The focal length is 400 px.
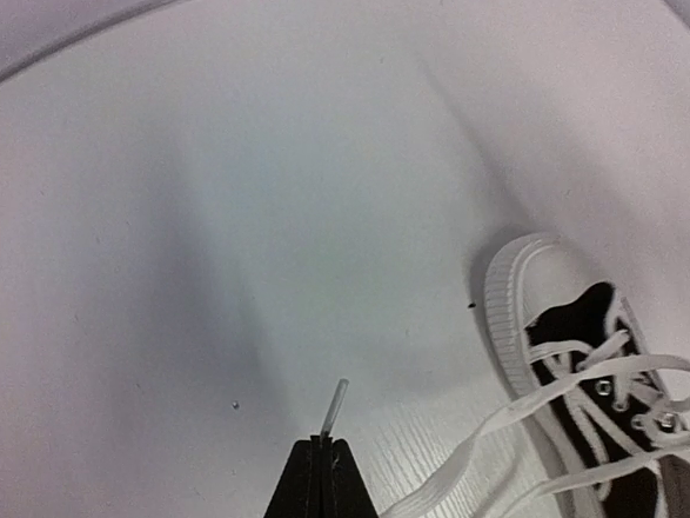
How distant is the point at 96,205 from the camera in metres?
0.25

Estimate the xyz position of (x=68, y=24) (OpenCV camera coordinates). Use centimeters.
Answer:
(-31.3, -26.8, 32.5)

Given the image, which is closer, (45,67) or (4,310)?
(4,310)

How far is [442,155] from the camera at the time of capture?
278 mm

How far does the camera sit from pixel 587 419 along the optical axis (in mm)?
173

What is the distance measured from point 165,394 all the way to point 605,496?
26.1 cm

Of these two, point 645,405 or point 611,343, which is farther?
point 611,343

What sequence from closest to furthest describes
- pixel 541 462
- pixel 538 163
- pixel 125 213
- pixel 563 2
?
pixel 541 462
pixel 125 213
pixel 538 163
pixel 563 2

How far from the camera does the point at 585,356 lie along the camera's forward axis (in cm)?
18.7

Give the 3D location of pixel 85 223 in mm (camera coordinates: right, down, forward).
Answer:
(-185, -25, 244)

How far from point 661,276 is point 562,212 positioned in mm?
111

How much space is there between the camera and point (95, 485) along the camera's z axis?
189 mm

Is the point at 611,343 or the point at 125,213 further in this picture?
the point at 125,213

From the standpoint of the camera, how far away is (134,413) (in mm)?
207

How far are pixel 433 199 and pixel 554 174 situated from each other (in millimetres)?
109

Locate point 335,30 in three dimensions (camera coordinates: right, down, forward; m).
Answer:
(-0.006, -0.202, 0.316)

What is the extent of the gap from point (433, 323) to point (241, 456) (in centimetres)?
13.8

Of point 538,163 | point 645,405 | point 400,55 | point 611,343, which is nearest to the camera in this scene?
point 645,405

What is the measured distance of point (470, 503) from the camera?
20.4 centimetres

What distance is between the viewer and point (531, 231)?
0.26m

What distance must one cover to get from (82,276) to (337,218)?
179mm

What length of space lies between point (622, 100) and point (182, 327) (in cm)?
44.5

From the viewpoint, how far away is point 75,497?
18.4 centimetres
